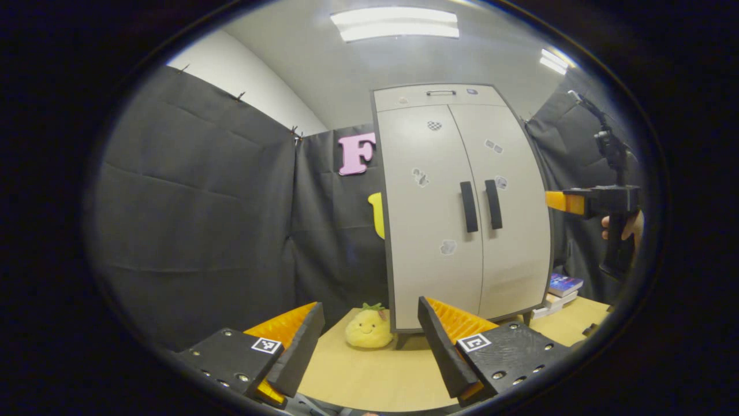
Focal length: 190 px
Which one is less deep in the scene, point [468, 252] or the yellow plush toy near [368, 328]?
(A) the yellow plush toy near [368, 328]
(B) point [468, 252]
(B) point [468, 252]
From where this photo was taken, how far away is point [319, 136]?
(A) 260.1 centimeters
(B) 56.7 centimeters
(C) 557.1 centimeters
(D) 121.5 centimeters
(D) 121.5 centimeters
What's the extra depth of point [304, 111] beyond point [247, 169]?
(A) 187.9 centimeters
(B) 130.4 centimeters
(B) 130.4 centimeters
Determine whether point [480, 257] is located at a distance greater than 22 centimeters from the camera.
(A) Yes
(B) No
(A) Yes
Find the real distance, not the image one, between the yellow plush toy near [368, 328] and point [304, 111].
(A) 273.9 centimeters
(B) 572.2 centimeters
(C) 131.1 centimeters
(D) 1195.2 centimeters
(A) 273.9 centimeters
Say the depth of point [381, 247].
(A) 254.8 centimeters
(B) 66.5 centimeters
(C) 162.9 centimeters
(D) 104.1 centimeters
(D) 104.1 centimeters
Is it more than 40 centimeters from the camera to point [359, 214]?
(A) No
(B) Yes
(B) Yes
